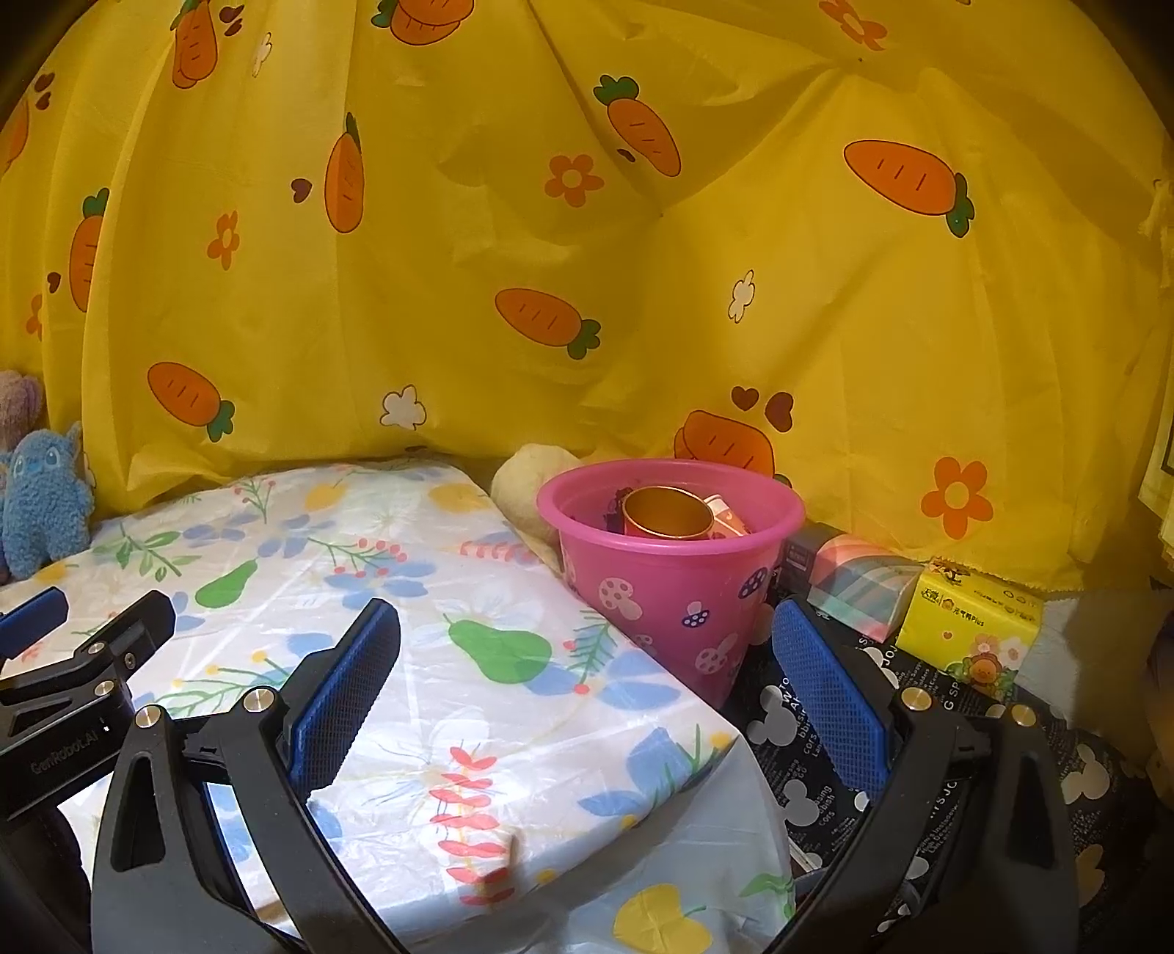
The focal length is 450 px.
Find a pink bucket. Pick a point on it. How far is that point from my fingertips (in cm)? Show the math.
Where the fingertips would meet: pixel (587, 605), depth ≈ 12.9 cm
Pink bucket: pixel (687, 601), depth ≈ 32.7 cm
Forward = object depth - fingertip depth = 32.7 - 12.9 = 19.8 cm
Right of the fingertips ≈ 7.7 cm
Down from the fingertips ≈ 5.4 cm
Straight-line distance = sqrt(forward^2 + right^2 + down^2) = sqrt(19.8^2 + 7.7^2 + 5.4^2) = 21.9 cm
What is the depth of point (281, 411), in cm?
50.5
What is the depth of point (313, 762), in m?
0.060
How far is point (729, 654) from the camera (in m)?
0.366
